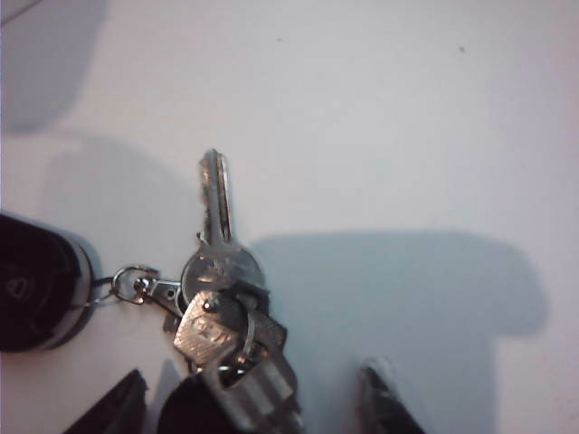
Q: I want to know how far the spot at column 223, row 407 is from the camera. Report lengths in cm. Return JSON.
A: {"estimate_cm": 9.8}
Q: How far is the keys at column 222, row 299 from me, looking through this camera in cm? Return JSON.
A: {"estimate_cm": 11.1}
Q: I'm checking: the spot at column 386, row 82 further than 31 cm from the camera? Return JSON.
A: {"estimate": false}
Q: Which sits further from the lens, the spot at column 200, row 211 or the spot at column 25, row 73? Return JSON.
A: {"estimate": "spot at column 25, row 73"}
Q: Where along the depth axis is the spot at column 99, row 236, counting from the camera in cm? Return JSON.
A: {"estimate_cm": 13.1}
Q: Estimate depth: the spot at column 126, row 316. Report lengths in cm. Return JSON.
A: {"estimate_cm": 12.2}
